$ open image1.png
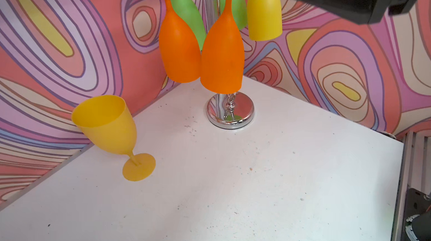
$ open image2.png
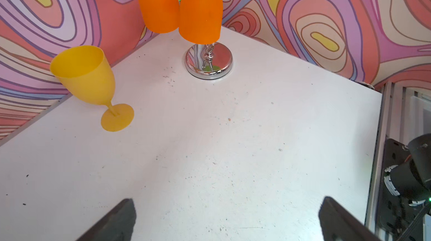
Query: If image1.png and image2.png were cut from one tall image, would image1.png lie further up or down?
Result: up
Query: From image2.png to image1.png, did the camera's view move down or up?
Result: up
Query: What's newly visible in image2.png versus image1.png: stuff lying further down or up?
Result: down
